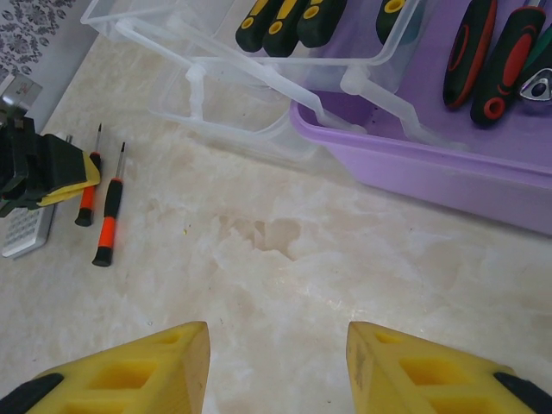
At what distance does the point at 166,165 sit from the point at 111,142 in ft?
0.410

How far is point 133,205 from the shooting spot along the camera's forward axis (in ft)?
1.115

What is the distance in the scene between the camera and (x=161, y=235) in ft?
0.992

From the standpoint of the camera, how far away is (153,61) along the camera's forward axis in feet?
1.417

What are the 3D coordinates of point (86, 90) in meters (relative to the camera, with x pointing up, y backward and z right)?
(0.185, -0.516, -0.291)

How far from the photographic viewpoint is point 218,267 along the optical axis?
255mm

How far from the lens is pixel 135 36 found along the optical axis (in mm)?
191

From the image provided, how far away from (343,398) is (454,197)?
0.390ft

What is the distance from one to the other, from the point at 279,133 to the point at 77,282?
0.274 m

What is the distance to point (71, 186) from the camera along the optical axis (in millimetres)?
338

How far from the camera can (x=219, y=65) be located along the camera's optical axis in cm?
18.2

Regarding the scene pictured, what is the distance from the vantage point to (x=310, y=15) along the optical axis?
0.161 meters

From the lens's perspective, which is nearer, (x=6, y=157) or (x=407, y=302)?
(x=407, y=302)

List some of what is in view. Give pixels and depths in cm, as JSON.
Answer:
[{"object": "case", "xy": [431, 165], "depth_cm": 13.0}]

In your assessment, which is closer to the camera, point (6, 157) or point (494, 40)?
point (494, 40)

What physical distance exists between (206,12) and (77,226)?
1.035ft

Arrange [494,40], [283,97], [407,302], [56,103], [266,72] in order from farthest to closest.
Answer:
1. [56,103]
2. [283,97]
3. [494,40]
4. [407,302]
5. [266,72]

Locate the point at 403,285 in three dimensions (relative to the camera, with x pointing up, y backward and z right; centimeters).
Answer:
(-4.1, -18.5, 6.9)
